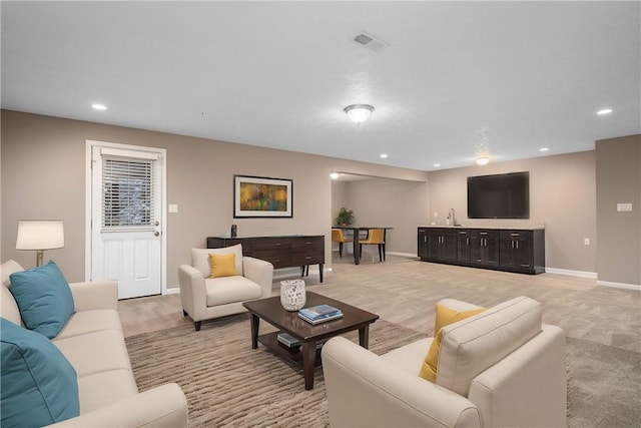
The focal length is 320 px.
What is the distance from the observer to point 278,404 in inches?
77.9

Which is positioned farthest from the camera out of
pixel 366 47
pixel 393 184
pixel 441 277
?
pixel 393 184

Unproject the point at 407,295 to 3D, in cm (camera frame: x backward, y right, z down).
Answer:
(-466, 125, 117)

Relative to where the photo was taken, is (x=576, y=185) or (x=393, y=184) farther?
(x=393, y=184)

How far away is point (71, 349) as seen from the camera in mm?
1764

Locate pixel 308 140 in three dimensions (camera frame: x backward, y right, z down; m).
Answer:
(-5.30, -0.19, -1.20)

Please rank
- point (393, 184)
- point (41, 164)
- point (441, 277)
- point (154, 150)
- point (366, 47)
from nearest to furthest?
1. point (366, 47)
2. point (41, 164)
3. point (154, 150)
4. point (441, 277)
5. point (393, 184)

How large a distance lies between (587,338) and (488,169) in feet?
17.0

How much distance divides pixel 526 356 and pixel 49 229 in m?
3.75

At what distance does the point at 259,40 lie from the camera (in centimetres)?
227

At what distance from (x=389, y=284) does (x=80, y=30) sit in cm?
486

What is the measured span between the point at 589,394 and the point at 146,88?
4278 mm

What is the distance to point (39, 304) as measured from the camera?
192 cm

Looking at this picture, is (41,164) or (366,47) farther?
(41,164)

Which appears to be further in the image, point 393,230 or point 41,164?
point 393,230

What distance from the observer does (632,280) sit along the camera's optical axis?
496cm

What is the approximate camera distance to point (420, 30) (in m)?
2.14

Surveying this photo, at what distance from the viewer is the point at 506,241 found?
6.57 meters

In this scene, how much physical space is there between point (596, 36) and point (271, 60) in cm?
230

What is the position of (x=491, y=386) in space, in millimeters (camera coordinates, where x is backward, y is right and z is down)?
(-1043, 552, 557)

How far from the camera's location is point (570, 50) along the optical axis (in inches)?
94.1

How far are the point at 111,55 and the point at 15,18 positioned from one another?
550mm

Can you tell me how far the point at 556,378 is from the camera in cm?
147
